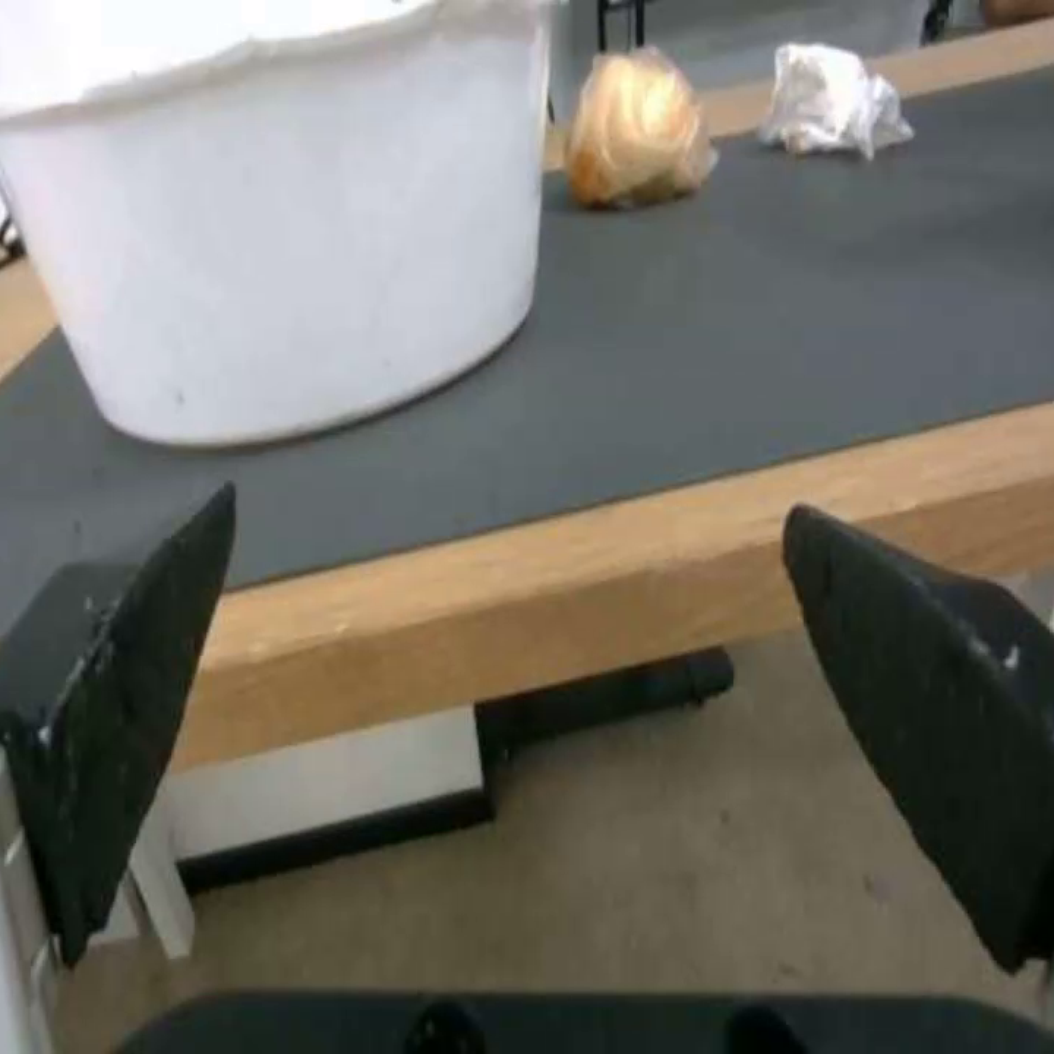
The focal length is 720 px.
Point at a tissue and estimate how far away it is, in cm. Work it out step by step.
Location: (830, 104)
Opposite edges: (773, 96), (898, 106)
Span in the image = √((898 - 773)² + (106 - 96)²) = 125 px
Actual span ≈ 7.3 cm
Depth = focal length · actual span / span in the image = 720 · 7.3 / 125 = 42.0 cm
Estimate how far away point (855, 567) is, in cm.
10.4
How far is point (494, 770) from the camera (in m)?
1.166
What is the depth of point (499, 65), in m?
0.212
